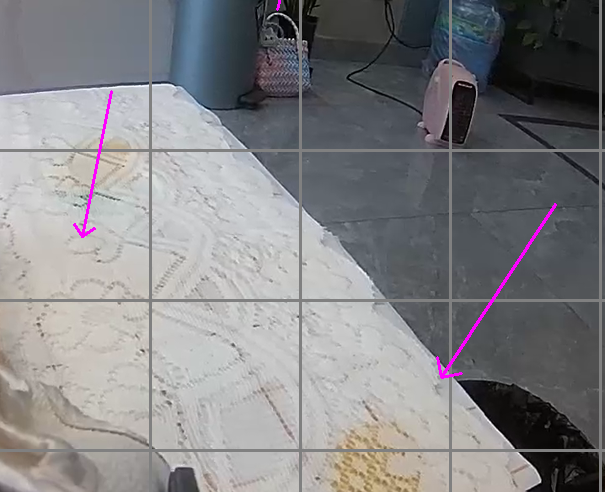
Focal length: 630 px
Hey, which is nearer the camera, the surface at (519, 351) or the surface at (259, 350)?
the surface at (259, 350)
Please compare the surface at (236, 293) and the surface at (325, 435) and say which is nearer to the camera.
the surface at (325, 435)
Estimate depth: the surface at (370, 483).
0.274 metres
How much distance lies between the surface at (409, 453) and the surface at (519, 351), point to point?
0.885 metres
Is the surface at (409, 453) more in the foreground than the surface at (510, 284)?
yes
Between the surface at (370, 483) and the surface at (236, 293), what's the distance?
0.144 metres
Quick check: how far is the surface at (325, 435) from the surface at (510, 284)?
1.085 metres
